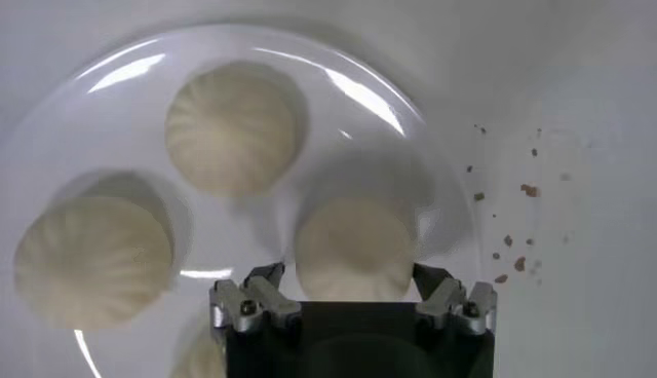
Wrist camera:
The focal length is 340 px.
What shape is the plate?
The plate is round.
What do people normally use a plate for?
A plate is normally used for serving or holding food.
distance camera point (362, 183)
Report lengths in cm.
~23.8 cm
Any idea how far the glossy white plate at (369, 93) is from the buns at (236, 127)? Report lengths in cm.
~8.9 cm
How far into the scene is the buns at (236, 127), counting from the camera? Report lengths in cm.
~20.8 cm
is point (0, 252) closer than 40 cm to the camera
Yes
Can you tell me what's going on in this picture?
A black and silver gripper is positioned at a pale bun on a shiny white plate with other similar buns, while small brown crumbs lie on the white surface to the right.
